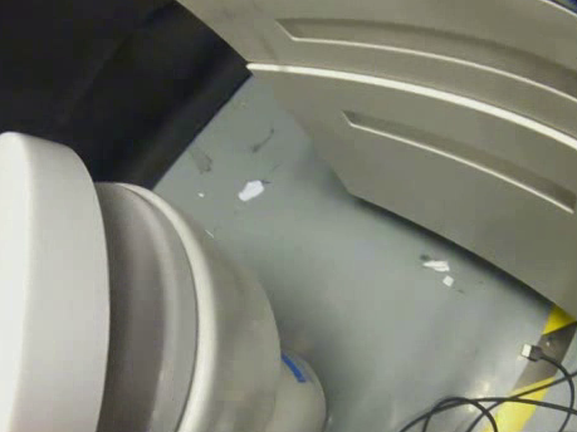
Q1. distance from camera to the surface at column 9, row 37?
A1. Looks like 65.1 cm.

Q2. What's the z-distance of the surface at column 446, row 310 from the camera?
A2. It's roughly 54.5 cm from the lens.

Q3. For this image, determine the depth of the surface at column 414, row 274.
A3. Its depth is about 59.6 cm.

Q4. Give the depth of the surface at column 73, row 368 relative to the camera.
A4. Approximately 11.4 cm.

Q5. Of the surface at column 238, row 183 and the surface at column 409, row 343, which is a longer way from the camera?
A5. That's the surface at column 238, row 183.

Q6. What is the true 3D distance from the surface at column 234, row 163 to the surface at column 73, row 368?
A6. Around 80.4 cm, point to point.

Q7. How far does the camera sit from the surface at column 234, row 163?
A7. It's about 89.5 cm away.

